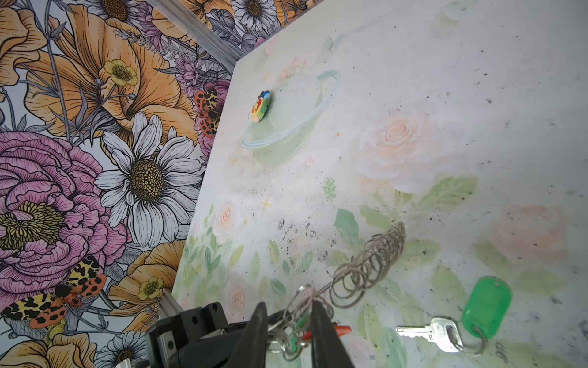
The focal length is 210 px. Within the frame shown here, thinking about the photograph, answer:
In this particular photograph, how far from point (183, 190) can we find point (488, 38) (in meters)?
0.700

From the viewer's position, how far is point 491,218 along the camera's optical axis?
188mm

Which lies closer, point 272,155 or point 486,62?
point 486,62

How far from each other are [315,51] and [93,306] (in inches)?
29.73

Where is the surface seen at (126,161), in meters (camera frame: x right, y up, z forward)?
(-0.421, 0.082, 0.536)

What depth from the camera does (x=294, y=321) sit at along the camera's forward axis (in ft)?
0.502

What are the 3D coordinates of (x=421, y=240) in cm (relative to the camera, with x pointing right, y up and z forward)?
(14.2, -4.6, 21.9)

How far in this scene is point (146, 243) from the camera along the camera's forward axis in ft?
1.888

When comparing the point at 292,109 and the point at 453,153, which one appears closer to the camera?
the point at 453,153

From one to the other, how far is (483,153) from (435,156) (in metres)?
0.039

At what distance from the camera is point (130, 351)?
56.0cm

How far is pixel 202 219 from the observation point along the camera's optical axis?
56.4 cm

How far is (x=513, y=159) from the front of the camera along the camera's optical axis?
18.8 cm

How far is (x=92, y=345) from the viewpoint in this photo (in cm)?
50.4

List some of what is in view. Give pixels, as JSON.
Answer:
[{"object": "keyring", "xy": [366, 270]}]

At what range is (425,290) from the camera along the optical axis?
20.6 centimetres

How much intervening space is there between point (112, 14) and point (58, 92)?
0.222 metres

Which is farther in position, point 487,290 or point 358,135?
point 358,135
